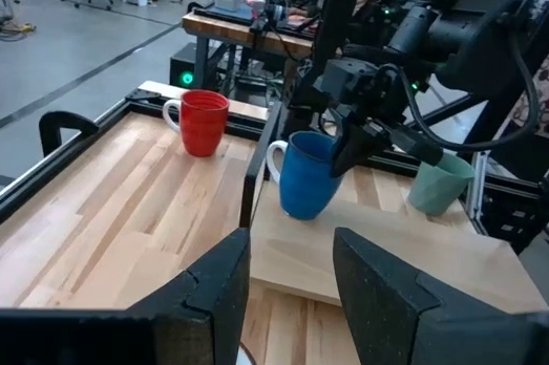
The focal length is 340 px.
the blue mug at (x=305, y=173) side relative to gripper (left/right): Right
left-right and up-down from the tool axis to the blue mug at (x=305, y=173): Right by 0.04 m, down by 0.08 m
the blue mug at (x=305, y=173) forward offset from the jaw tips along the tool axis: 0.33 m
